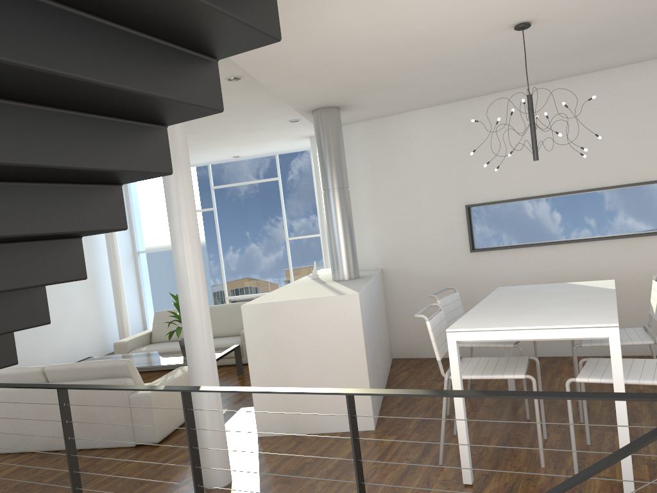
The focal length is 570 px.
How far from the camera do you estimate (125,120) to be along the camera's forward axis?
1.79 meters

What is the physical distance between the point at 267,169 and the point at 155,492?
5.65 meters

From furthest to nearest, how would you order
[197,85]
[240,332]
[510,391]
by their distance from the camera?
[240,332]
[197,85]
[510,391]

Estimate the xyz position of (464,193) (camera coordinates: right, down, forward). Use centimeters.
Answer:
(116, -58, 485)

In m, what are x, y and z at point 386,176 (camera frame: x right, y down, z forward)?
(0.53, -0.77, 5.15)

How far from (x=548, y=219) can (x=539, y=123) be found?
0.78 metres

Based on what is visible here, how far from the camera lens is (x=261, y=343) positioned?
3.56m

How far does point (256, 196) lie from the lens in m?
8.09

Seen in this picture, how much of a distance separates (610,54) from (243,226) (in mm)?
5382

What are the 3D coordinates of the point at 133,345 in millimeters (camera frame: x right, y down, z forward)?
(-2116, 916, 6182)

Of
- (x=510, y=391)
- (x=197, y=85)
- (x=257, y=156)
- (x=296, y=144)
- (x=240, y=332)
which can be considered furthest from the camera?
(x=257, y=156)

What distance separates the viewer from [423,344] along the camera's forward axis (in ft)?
16.9

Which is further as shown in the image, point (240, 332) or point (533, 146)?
point (240, 332)

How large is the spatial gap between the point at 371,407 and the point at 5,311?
6.90ft

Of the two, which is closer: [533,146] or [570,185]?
[533,146]

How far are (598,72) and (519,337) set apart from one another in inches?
113

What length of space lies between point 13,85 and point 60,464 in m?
2.92

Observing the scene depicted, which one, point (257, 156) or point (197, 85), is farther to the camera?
point (257, 156)

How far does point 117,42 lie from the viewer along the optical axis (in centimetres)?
146

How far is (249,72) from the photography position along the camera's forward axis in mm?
3287

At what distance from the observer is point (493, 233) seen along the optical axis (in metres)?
4.87

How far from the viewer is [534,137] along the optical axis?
9.95 feet

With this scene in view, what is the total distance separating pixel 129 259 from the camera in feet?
27.1
